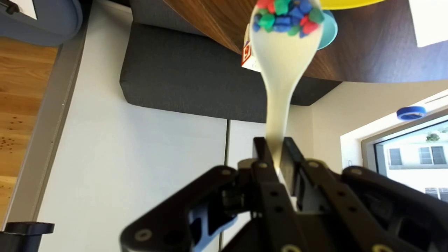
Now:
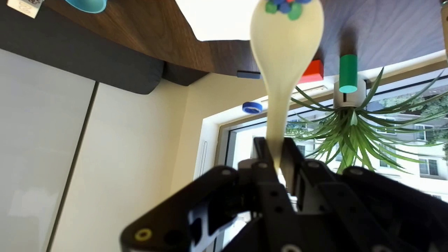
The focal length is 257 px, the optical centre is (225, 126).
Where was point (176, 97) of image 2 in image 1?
[301, 119]
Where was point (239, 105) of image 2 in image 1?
[392, 113]
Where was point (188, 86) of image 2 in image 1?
[311, 105]
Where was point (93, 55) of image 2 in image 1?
[226, 97]
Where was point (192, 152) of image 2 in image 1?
hidden
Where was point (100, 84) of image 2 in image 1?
[231, 121]
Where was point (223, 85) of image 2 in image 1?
[359, 95]
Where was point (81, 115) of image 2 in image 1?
[221, 152]
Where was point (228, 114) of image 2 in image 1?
[372, 127]
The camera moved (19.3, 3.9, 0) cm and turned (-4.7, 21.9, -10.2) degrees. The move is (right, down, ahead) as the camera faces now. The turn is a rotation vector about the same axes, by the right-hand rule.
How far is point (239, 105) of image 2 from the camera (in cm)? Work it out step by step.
Same point in image 1: (392, 113)
Lens distortion: small
Corrected for the turn = (392, 113) rotated by (4.7, -21.9, 10.2) degrees = (278, 113)
Shift in x = 278 - 239 = 39 px
Pixels from centre = 278 - 225 = 53 px
Depth = (focal length * move right - pixels from centre * move ahead) / shift = (257 * 19.3 - 53 * 0) / 39 = (4960.1 - 0) / 39 = 4960.1 / 39 = 127.2 cm
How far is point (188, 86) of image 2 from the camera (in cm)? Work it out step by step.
Same point in image 1: (311, 105)
Lens distortion: small
Corrected for the turn = (311, 105) rotated by (4.7, -21.9, 10.2) degrees = (215, 91)
Shift in x = 215 - 188 = 27 px
Pixels from centre = 215 - 225 = -10 px
Depth = (focal length * move right - pixels from centre * move ahead) / shift = (257 * 19.3 - (-10) * 0) / 27 = (4960.1 - 0) / 27 = 4960.1 / 27 = 183.7 cm
